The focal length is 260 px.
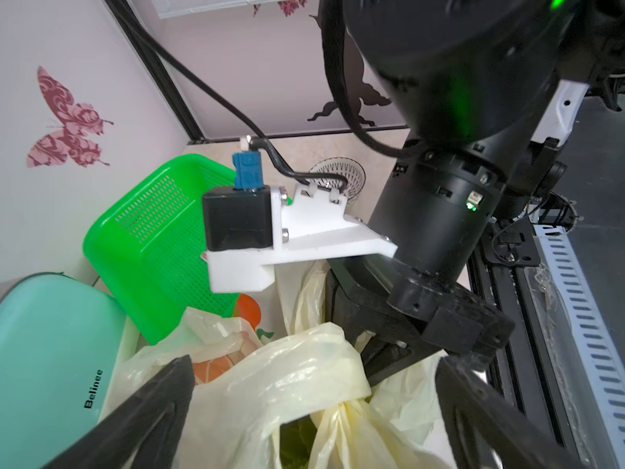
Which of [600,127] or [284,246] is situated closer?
[284,246]

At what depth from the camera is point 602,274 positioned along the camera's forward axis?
365 mm

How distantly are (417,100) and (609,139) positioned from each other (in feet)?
2.154

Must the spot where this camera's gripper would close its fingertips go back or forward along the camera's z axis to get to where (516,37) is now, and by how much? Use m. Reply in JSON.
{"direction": "back", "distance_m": 0.026}

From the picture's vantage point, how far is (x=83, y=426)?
336 mm

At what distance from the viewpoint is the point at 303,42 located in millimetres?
584

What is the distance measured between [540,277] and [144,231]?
0.706 meters

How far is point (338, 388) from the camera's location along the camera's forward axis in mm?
130

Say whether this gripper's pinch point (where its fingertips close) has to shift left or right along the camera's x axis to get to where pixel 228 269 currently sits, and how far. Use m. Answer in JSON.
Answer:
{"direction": "left", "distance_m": 0.038}

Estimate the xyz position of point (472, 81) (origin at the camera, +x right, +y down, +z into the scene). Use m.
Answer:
(0.050, -0.045, 0.080)

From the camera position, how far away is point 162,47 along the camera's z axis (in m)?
0.645

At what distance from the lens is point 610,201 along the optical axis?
0.418 metres

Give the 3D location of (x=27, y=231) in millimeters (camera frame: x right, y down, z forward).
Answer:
(-517, -6, 470)

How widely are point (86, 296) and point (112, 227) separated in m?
0.178

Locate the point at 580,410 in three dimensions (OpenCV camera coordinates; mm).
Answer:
(294, 181, 297)

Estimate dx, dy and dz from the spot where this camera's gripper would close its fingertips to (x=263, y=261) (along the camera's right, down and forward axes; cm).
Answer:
(-2.2, -3.5, 2.5)

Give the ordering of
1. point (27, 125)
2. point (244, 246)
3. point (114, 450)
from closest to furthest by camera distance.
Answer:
point (114, 450), point (244, 246), point (27, 125)

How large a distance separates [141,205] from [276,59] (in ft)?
1.450

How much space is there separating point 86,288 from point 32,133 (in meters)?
0.322

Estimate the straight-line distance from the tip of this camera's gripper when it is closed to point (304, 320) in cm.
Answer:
6.9

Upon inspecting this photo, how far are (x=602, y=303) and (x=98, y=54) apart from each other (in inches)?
38.99

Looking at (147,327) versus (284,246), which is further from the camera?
(147,327)

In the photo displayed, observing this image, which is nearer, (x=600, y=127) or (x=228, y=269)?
(x=228, y=269)

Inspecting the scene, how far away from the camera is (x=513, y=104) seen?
93 mm

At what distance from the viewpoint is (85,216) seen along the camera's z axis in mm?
561

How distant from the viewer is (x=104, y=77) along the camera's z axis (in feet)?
1.894

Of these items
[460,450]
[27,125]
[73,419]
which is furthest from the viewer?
[27,125]
